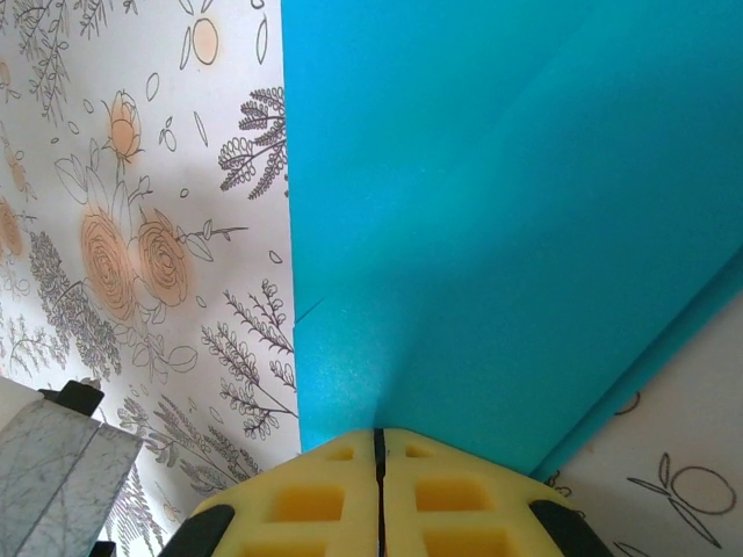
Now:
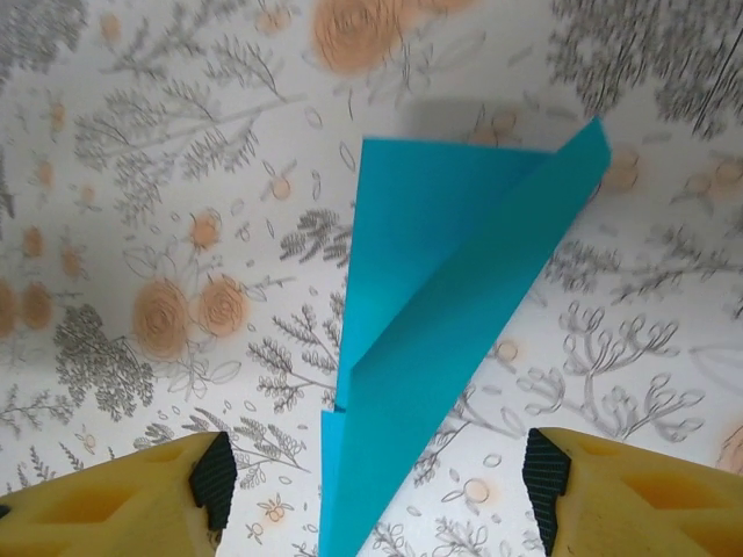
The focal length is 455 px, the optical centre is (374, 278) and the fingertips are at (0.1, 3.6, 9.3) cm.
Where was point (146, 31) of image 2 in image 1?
out of view
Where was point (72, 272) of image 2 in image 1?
[21, 186]
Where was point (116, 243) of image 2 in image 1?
[45, 148]
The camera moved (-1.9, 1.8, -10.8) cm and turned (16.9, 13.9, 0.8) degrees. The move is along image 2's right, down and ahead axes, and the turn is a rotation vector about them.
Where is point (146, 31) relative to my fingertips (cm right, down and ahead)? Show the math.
Same point in image 1: out of view, so can't triangulate
Depth ≈ 23.7 cm
Right of the camera ≈ -12.1 cm
Down from the camera ≈ -13.0 cm
Offset = (right, down, depth) - fingertips = (-12.1, -13.0, 23.7) - (0.1, 3.6, 9.3) = (-12.2, -16.6, 14.4) cm
If I closed now, would that point be between the fingertips? no
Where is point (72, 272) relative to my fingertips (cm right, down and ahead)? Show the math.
Same point in image 1: (21, 186)
Lens distortion: small
Without the rotation = (21, 186) rotated by (-16.9, -13.9, -0.8) degrees = (-193, 323)
Parallax in x = -193 - 72 = -265 px
Pixels from centre = -193 - 374 = -567 px
Depth = (focal length × move right - pixels from centre × move ahead) / parallax = (455 × (-1.9) - (-567) × (-10.8)) / (-265) = (-864.5 - 6123.6) / (-265) = -6988.1 / (-265) = 26.4 cm
Right of the camera ≈ -17.8 cm
Down from the camera ≈ -0.4 cm
Offset = (right, down, depth) - fingertips = (-17.8, -0.4, 26.4) - (0.1, 3.6, 9.3) = (-17.9, -4.0, 17.1) cm
If I closed now, would that point be between the fingertips? no
